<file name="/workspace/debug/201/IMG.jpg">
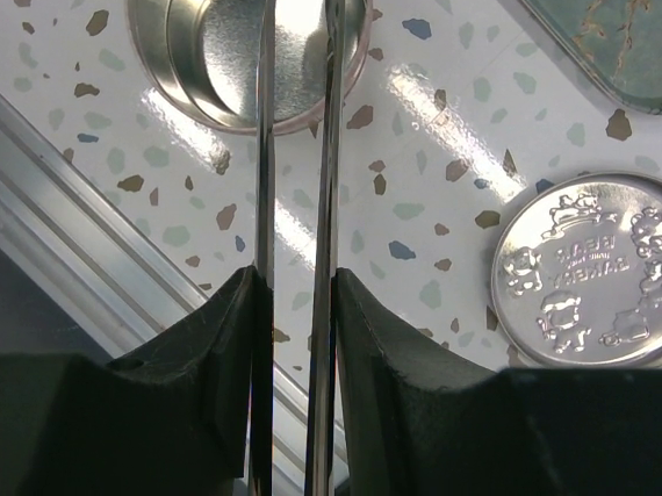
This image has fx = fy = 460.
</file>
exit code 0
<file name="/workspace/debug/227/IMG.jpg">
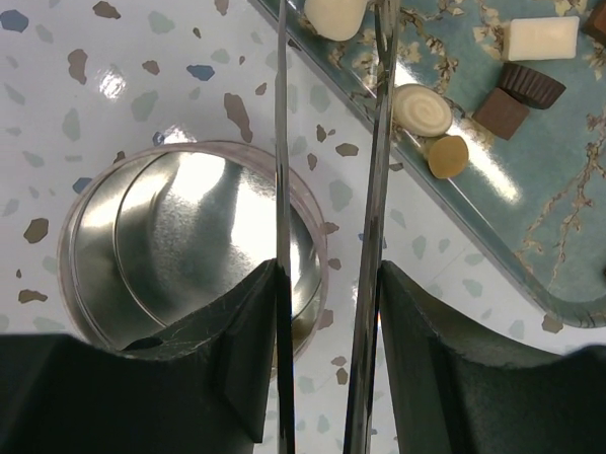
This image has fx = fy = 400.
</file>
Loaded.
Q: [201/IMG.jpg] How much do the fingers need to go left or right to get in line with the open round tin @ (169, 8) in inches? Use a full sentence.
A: In the left-right direction, the open round tin @ (169, 8) is displaced from the claw by 3.3 inches to the left.
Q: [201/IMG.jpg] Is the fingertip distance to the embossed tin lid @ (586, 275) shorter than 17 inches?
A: yep
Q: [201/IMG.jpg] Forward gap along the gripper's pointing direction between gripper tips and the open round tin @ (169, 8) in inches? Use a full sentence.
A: Only counting the approach direction, the open round tin @ (169, 8) is forward of the fingertip plane by 8.6 inches.
